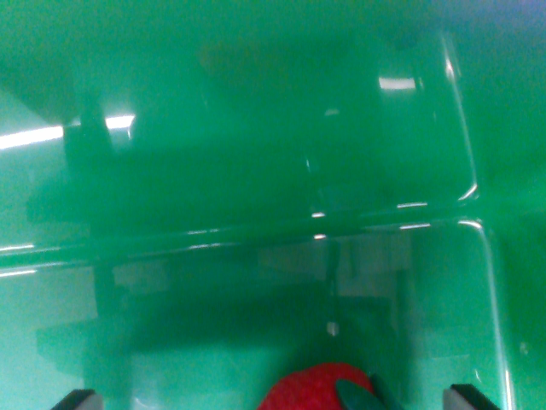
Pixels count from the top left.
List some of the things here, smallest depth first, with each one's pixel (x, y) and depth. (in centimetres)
- red strawberry: [313, 388]; 13.3 cm
- green plastic bin: [205, 205]; 14.8 cm

